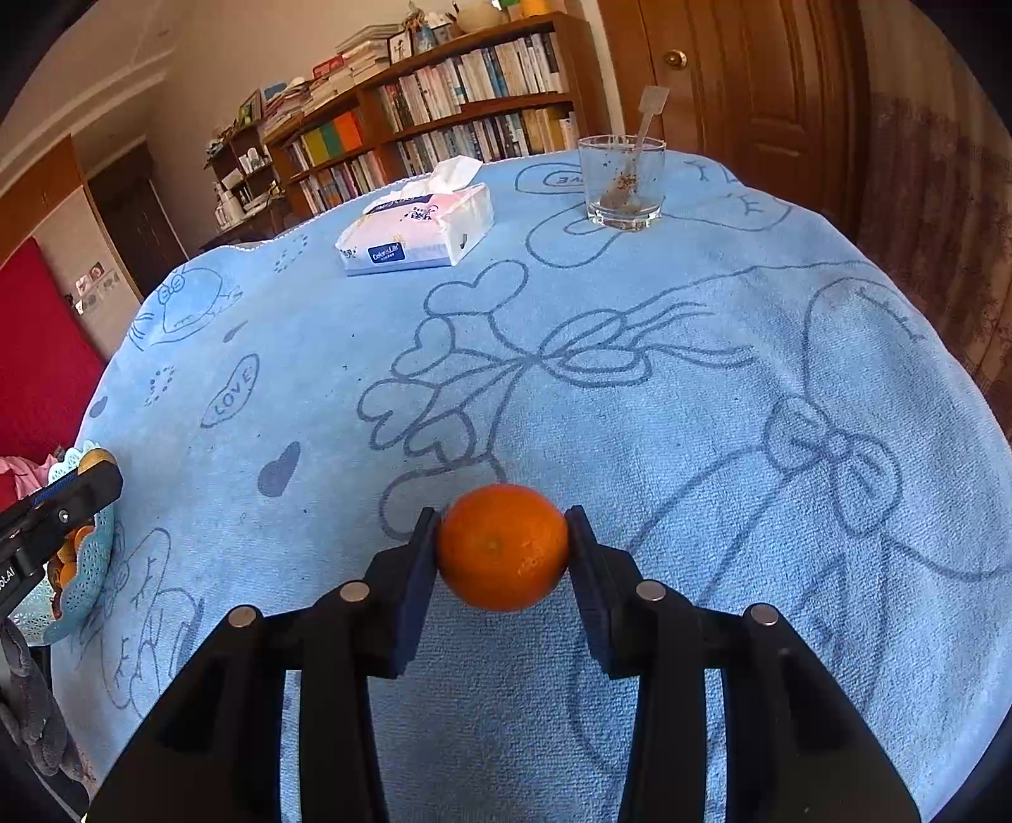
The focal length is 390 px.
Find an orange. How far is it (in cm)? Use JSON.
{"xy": [500, 544], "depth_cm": 9.5}
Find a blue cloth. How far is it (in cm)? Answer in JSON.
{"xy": [750, 415], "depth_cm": 15.0}
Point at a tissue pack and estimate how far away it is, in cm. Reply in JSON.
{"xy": [430, 230], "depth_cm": 27.6}
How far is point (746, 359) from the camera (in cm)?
16.7
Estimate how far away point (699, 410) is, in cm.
15.9
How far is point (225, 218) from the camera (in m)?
1.846
